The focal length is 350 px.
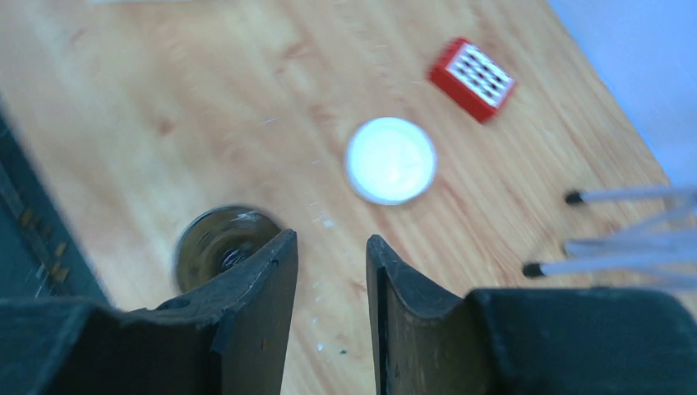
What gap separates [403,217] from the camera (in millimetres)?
409

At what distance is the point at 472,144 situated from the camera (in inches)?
17.94

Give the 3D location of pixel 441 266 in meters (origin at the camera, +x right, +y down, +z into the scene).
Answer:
(0.112, 0.082, 0.407)

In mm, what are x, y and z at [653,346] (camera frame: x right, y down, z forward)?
(27, 13, 31)

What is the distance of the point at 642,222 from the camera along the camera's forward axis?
499 mm

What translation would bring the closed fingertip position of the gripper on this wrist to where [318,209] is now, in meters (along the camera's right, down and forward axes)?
(-0.023, -0.003, 0.237)

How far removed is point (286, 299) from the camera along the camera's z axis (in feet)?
0.401

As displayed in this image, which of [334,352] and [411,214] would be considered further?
[411,214]

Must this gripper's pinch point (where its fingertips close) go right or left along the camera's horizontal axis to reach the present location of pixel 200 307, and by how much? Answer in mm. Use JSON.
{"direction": "left", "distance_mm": 23}

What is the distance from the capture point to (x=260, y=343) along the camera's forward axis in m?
0.088

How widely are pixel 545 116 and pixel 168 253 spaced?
51.1cm

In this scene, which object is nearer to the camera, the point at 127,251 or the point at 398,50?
the point at 127,251

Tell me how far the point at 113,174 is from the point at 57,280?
10.9 centimetres

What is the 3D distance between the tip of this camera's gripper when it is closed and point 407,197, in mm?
233

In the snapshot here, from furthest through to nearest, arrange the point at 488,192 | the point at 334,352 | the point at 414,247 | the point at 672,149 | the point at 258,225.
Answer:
1. the point at 672,149
2. the point at 488,192
3. the point at 414,247
4. the point at 334,352
5. the point at 258,225

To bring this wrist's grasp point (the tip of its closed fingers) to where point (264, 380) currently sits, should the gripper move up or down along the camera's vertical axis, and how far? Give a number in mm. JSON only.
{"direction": "down", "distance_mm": 30}

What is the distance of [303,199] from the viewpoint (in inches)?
15.13

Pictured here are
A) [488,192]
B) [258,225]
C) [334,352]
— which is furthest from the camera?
[488,192]

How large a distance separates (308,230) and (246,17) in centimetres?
26.3

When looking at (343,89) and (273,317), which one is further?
(343,89)

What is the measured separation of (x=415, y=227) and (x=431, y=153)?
0.087 metres

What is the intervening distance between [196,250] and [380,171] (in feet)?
0.644

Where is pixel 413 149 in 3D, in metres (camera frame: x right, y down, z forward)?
(0.075, -0.050, 0.386)

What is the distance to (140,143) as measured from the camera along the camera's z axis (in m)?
0.355

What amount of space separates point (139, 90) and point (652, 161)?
2.311ft

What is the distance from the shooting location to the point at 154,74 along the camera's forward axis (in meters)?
0.375

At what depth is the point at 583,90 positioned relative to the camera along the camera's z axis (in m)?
0.528
